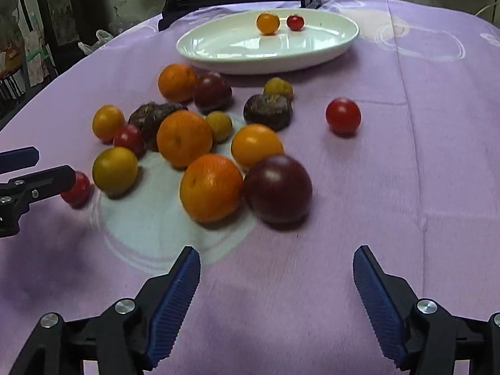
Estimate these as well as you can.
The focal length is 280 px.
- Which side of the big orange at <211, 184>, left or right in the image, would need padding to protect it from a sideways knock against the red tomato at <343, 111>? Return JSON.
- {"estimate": "right"}
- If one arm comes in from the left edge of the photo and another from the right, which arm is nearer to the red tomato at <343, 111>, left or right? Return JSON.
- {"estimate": "right"}
